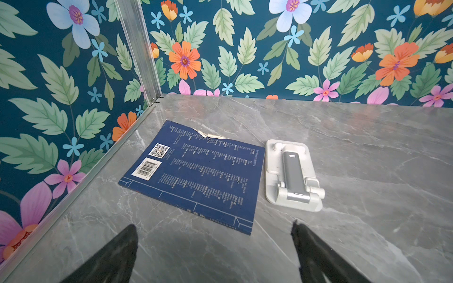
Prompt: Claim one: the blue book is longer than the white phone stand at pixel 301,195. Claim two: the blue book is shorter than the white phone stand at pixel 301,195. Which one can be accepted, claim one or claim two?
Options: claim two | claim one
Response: claim one

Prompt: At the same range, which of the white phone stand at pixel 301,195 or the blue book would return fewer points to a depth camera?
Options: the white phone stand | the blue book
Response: the white phone stand

